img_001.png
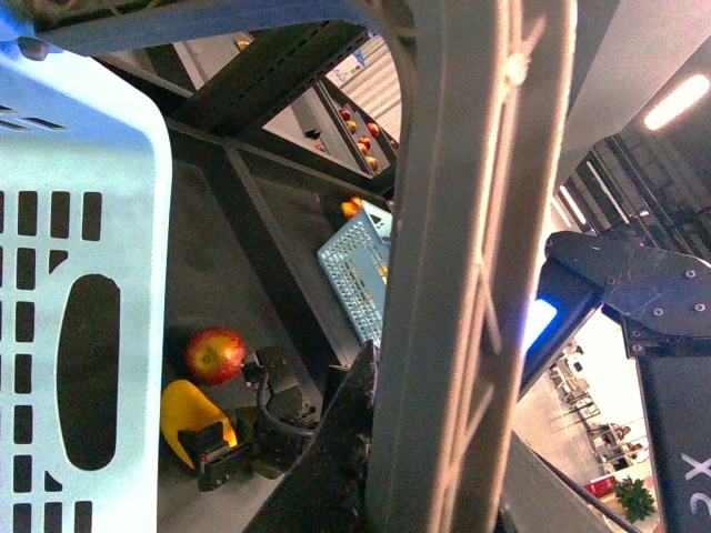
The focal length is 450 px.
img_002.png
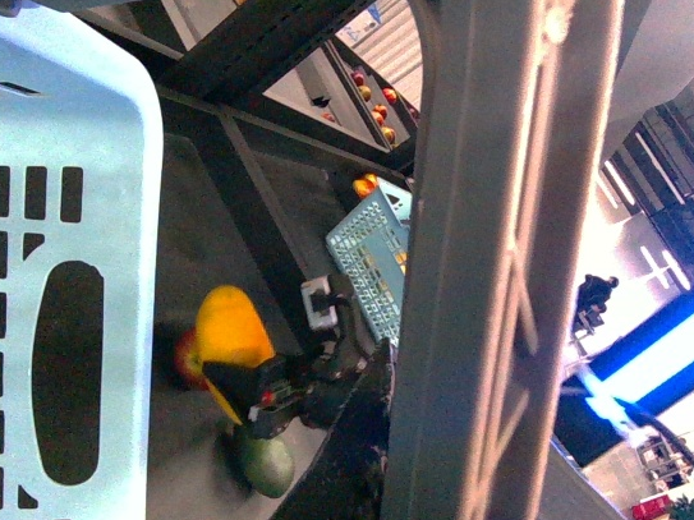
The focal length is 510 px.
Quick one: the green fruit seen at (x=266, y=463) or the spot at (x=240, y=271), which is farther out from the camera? The spot at (x=240, y=271)
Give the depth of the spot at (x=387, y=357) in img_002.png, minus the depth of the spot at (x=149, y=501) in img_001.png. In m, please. -0.146 m
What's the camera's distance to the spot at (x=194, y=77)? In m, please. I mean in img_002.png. Approximately 0.815 m
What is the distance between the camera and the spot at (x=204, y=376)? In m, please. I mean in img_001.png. Approximately 0.556 m
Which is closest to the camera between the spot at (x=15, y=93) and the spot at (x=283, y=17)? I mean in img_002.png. The spot at (x=15, y=93)
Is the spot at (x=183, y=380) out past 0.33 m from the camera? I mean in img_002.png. Yes
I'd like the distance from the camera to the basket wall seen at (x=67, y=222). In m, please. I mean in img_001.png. Approximately 0.222 m
